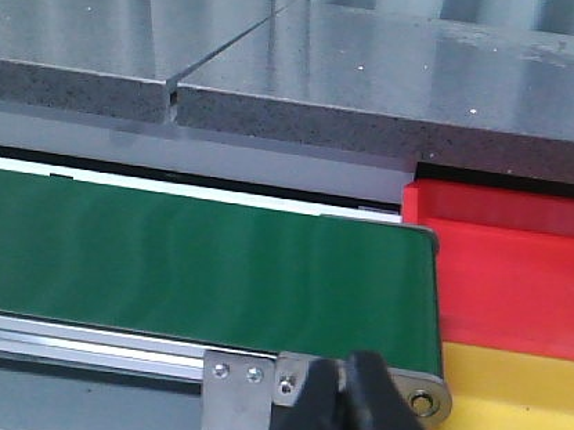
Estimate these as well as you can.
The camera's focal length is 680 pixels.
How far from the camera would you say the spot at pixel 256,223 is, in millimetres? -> 427 mm.
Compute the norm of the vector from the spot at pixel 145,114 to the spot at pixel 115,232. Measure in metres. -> They're about 0.236 m apart.
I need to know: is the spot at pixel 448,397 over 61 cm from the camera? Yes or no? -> No.
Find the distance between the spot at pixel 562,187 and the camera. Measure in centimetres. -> It's about 58.7 cm away.
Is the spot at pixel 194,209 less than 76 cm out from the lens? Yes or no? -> Yes.
